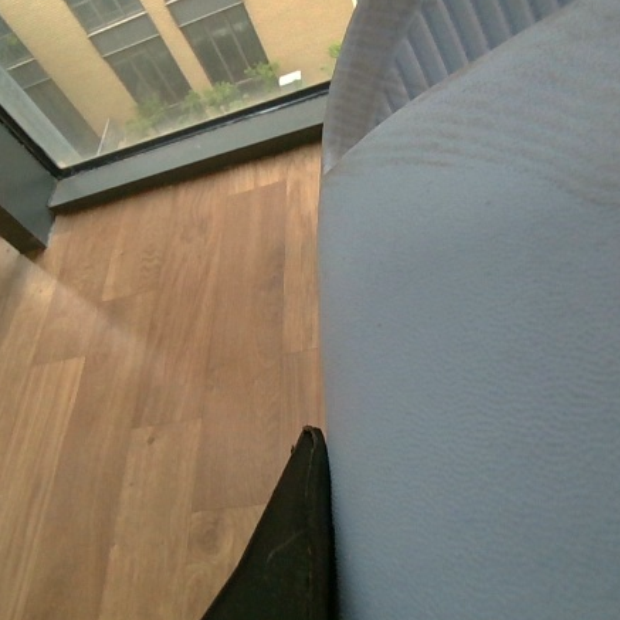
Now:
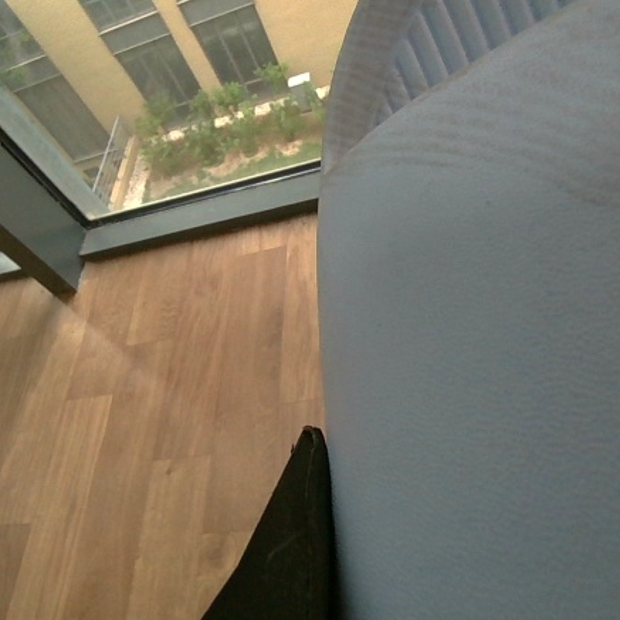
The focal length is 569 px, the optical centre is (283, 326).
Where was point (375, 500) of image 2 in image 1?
on the gripper
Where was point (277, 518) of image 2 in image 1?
on the gripper
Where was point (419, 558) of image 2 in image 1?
on the gripper
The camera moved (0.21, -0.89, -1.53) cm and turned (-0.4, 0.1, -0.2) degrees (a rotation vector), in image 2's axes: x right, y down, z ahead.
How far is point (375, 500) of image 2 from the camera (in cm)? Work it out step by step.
Same point in image 1: it moves with the camera, so can't triangulate
Depth by eye: about 7.6 cm
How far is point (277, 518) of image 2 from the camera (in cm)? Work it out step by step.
Same point in image 1: it moves with the camera, so can't triangulate
Depth by eye: about 7.6 cm
